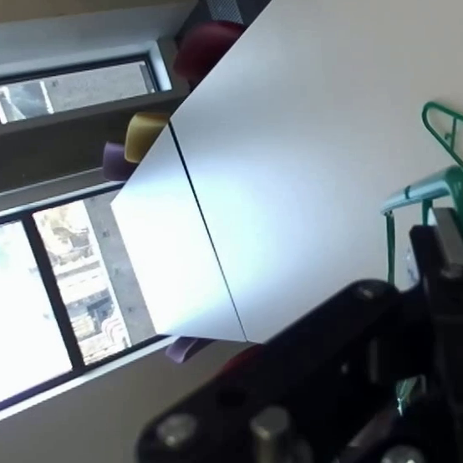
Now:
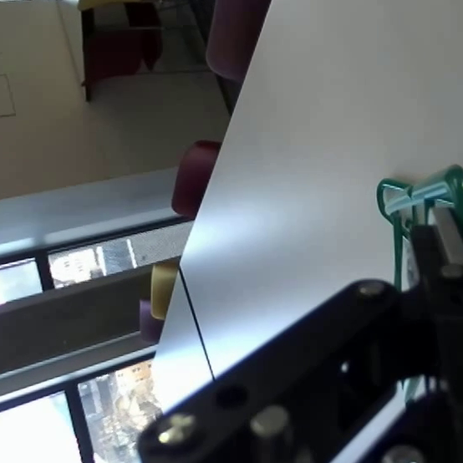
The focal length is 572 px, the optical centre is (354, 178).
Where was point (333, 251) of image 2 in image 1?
[365, 142]
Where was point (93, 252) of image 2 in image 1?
[39, 87]
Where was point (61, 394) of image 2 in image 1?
[18, 222]
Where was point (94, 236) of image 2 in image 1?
[40, 70]
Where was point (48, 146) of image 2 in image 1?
out of view
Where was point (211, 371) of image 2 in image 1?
[202, 214]
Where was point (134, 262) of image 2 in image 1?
[85, 100]
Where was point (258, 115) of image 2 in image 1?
[300, 17]
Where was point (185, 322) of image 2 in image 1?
[171, 170]
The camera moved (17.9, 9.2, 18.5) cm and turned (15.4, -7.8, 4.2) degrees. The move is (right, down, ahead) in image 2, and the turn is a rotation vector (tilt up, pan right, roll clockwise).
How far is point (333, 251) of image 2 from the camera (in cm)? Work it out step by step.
Same point in image 1: (365, 142)
Lens distortion: small
With the camera's turn undone = (365, 142) rotated by (-15.4, 7.8, -4.2) degrees = (448, 294)
Parallax in x = 448 - 333 = 115 px
Pixels from centre = 448 - 354 = 94 px
Depth = (focal length * move right - pixels from centre * move ahead) / parallax = (572 * 17.9 - 94 * 18.5) / 115 = (10238.8 - 1739) / 115 = 8499.8 / 115 = 73.9 cm
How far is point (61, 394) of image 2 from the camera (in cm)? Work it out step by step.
Same point in image 1: (18, 222)
Lens distortion: small
With the camera's turn undone = (18, 222) rotated by (-15.4, 7.8, -4.2) degrees = (108, 398)
Parallax in x = 108 - 61 = 47 px
Pixels from centre = 108 - 354 = -246 px
Depth = (focal length * move right - pixels from centre * move ahead) / parallax = (572 * 17.9 - (-246) * 18.5) / 47 = (10238.8 - (-4551)) / 47 = 14789.8 / 47 = 314.7 cm
